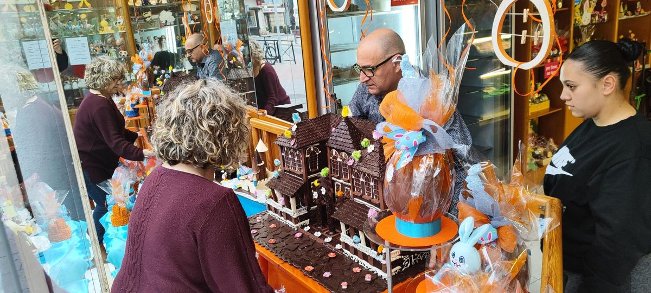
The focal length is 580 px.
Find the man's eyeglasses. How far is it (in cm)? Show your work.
Location: (371, 69)
Endpoints: (357, 72), (401, 54)
Size in the image = √((401 − 357)² + (72 − 54)²) = 48 px
True size ≈ 16.8 cm
Distance = focal length × true size / size in the image = 580 × 16.8 / 48 = 203.0 cm
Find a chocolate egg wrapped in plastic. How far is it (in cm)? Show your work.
Location: (422, 137)
Endpoints: (409, 236), (461, 25)
Size in the image = √((461 − 409)² + (236 − 25)²) = 217 px
True size ≈ 54.3 cm
Distance = focal length × true size / size in the image = 580 × 54.3 / 217 = 145.1 cm
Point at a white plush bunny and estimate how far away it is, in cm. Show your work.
Location: (467, 247)
Endpoints: (463, 269), (472, 217)
Size in the image = √((472 − 463)² + (269 − 217)²) = 53 px
True size ≈ 12.0 cm
Distance = focal length × true size / size in the image = 580 × 12.0 / 53 = 131.3 cm
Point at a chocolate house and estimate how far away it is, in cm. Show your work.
Location: (336, 186)
Endpoints: (300, 121), (384, 276)
Size in the image = √((384 − 300)² + (276 − 121)²) = 176 px
True size ≈ 58.1 cm
Distance = focal length × true size / size in the image = 580 × 58.1 / 176 = 191.5 cm
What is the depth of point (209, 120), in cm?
147.5
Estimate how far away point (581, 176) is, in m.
1.63
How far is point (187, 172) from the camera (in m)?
1.48
